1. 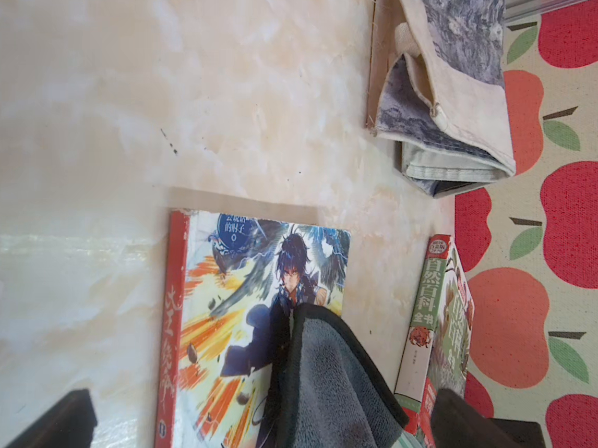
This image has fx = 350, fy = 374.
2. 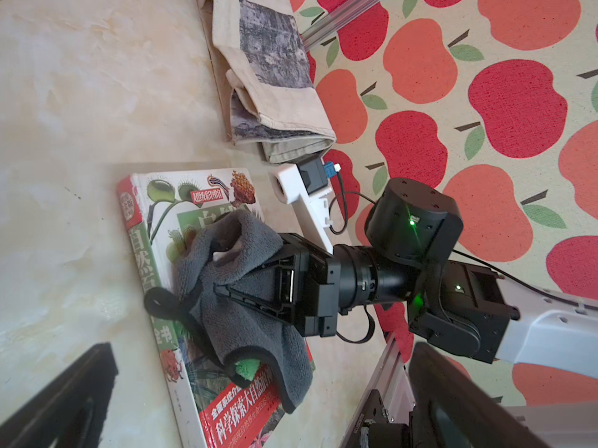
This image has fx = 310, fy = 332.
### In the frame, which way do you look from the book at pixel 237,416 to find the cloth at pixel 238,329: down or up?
Up.

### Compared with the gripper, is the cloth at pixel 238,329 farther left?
Yes.

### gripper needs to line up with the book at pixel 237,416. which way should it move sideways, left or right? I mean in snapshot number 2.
Left.

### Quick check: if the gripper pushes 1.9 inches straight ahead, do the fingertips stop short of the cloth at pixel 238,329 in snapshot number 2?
Yes.

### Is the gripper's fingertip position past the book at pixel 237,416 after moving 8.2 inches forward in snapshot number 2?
Yes.

